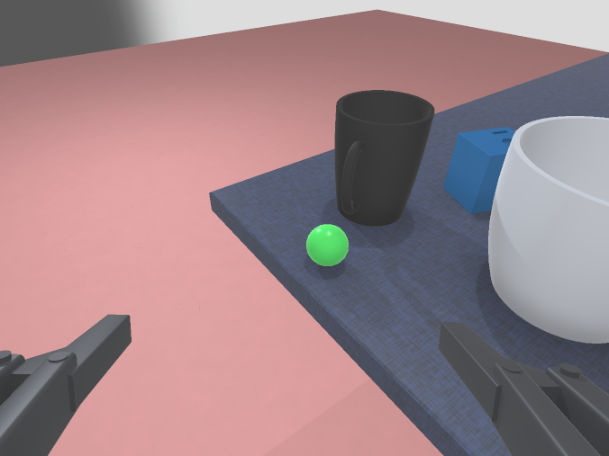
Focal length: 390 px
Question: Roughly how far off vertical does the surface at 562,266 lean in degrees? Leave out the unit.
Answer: 6

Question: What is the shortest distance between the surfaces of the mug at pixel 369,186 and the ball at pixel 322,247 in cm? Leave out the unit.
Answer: 2.2

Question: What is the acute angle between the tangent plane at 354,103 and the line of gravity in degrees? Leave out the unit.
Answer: 1

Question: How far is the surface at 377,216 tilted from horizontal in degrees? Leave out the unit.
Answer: 82

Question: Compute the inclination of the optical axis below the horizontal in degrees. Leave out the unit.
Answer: 38

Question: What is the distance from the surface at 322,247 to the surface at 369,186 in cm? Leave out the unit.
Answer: 8.6

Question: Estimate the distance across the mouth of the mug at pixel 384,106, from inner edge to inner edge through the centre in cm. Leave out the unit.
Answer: 8.6

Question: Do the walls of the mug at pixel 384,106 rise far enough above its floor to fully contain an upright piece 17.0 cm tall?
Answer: No

